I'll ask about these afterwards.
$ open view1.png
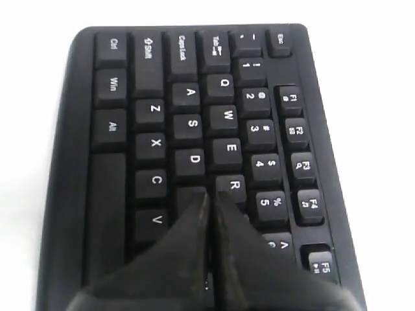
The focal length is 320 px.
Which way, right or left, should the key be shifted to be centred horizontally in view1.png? right
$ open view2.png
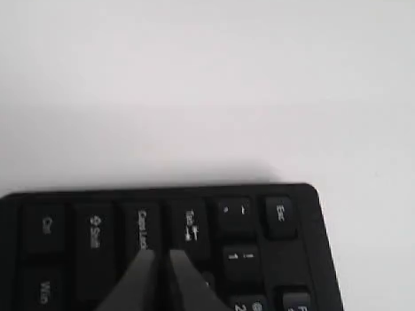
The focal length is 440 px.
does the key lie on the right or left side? left
